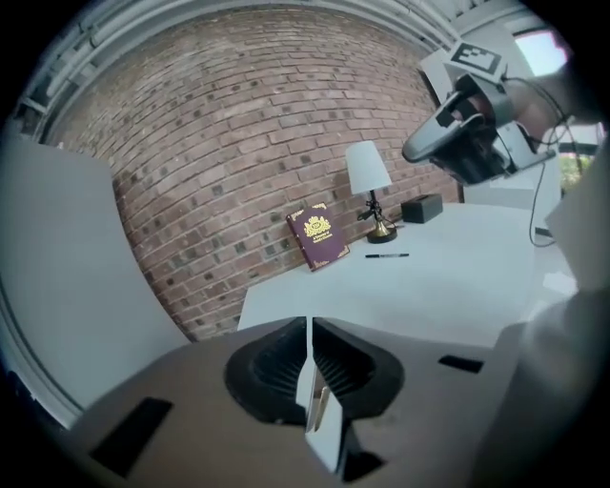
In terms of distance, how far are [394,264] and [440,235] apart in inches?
9.78

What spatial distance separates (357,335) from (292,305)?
343mm

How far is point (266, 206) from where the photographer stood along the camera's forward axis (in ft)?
1.740

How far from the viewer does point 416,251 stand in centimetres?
39.5

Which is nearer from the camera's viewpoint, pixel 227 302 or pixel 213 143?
pixel 213 143

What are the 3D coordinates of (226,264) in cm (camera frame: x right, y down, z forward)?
(-32.4, 8.4, 53.0)

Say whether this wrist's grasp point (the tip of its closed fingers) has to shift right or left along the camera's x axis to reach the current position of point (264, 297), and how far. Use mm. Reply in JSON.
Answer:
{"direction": "left", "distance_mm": 152}

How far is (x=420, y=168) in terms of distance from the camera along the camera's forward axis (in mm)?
708

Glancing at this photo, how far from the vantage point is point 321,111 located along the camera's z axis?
50.0cm

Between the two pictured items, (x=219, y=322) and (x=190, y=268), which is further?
(x=219, y=322)

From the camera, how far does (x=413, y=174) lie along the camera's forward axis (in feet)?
2.287

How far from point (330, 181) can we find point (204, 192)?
0.504 metres

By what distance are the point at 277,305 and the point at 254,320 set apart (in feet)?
0.266

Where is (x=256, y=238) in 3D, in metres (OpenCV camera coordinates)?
(-0.196, -0.019, 0.545)

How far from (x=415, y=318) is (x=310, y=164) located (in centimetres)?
60.0

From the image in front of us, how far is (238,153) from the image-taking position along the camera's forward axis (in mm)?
461

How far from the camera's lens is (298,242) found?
507mm

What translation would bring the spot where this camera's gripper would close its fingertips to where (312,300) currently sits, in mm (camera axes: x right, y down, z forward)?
(6, 102, 264)

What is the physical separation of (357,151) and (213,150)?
53.7 centimetres

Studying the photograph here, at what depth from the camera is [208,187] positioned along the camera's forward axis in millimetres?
457

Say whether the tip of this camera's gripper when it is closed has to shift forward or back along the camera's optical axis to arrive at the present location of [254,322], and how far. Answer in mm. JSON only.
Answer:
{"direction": "forward", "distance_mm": 244}

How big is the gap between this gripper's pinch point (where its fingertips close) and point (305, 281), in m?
0.375

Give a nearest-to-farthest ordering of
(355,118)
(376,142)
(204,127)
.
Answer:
1. (204,127)
2. (355,118)
3. (376,142)

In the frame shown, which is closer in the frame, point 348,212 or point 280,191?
point 280,191

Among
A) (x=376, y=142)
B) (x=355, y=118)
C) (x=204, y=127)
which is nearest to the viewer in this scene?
(x=204, y=127)

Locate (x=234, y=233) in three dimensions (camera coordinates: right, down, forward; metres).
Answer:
(-0.277, -0.037, 0.519)

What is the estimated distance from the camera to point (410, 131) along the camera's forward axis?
2.099ft
